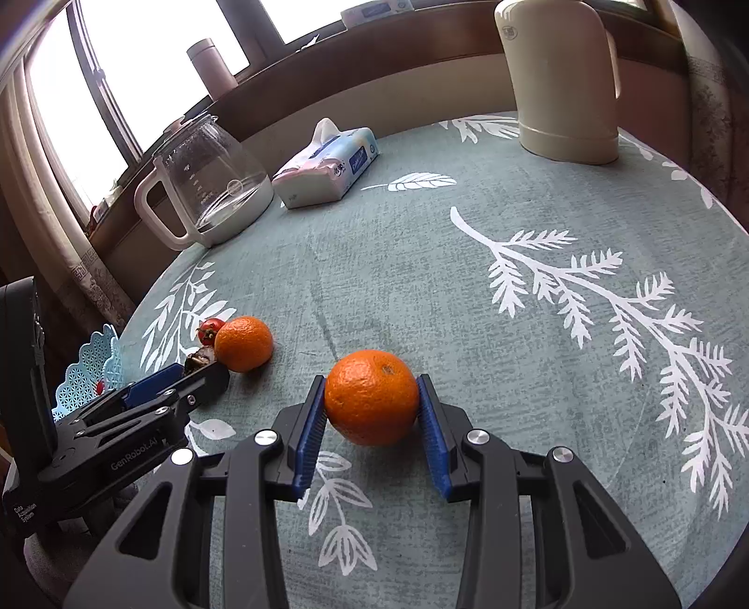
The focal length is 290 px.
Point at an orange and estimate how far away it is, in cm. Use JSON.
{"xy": [370, 388], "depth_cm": 9.8}
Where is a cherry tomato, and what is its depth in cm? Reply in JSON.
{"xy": [206, 332], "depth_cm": 19.8}
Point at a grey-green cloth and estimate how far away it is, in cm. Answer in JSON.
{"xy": [573, 305], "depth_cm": 12.4}
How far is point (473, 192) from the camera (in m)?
0.214
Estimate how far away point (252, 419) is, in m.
0.155
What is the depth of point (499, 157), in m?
0.251
